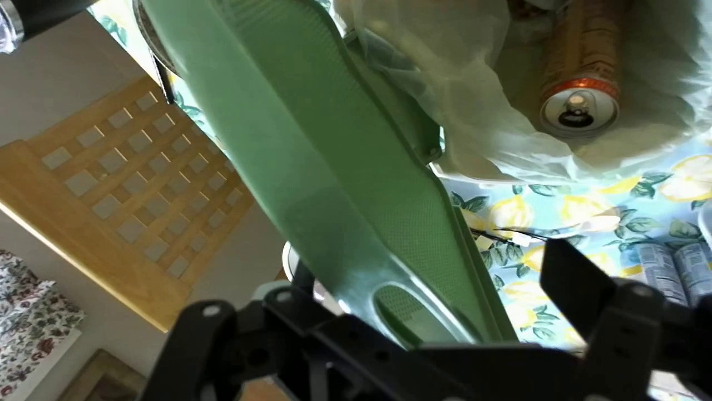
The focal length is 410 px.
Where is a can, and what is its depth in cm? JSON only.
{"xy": [579, 87], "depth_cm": 29.4}
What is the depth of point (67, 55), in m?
1.148
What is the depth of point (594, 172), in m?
0.297
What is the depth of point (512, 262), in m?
0.694
